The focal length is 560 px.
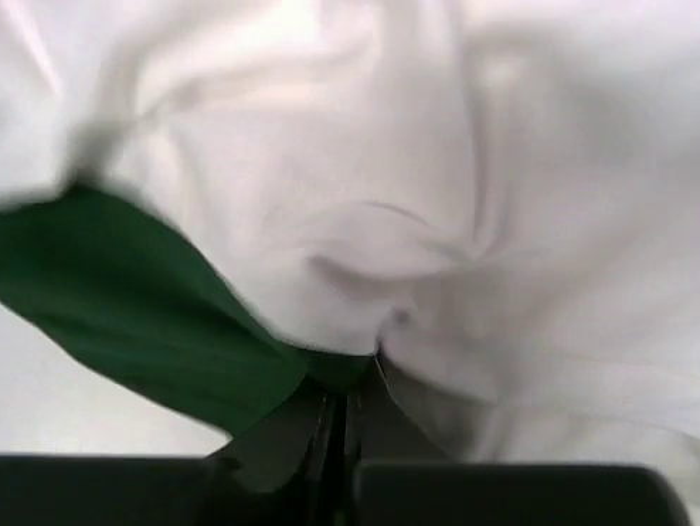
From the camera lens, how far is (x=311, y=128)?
160 mm

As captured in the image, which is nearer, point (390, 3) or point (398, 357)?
point (390, 3)

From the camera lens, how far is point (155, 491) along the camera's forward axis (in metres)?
0.03

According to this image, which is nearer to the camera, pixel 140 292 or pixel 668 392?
pixel 668 392

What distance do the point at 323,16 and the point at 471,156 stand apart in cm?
5.4

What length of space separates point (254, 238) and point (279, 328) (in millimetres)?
28

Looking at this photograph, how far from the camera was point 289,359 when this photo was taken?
0.566 ft

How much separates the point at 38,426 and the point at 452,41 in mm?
234

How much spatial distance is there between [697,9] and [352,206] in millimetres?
101

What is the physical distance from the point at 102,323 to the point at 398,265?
4.03 inches

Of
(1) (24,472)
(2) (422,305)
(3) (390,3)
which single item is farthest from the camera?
(2) (422,305)

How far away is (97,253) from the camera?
0.19 metres

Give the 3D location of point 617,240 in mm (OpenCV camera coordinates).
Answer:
(78, -7, 158)

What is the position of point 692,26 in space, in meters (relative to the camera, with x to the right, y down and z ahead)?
(0.087, -0.060, 0.140)

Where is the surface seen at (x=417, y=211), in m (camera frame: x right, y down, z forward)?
(0.019, -0.014, 0.160)

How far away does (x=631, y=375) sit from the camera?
0.17 meters

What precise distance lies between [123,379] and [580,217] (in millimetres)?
169

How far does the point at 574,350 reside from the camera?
0.17m

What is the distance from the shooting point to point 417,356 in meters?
0.18

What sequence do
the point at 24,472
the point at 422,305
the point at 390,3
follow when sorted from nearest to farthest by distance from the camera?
the point at 24,472, the point at 390,3, the point at 422,305

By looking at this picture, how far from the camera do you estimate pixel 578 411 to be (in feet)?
0.57

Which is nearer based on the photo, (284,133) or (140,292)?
(284,133)

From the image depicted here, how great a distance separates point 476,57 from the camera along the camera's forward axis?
14.9 centimetres
